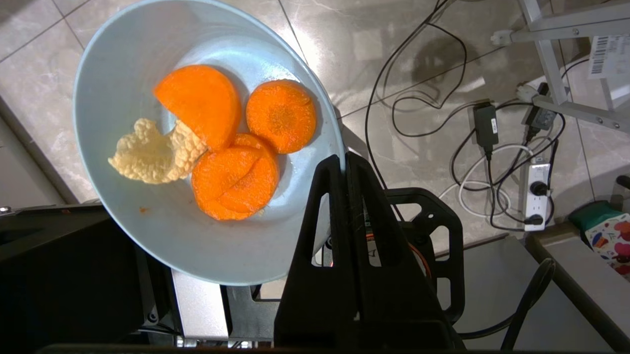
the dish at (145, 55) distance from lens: 14 centimetres
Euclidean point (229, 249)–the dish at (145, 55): 10 centimetres
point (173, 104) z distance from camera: 14 centimetres
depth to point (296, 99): 14 centimetres
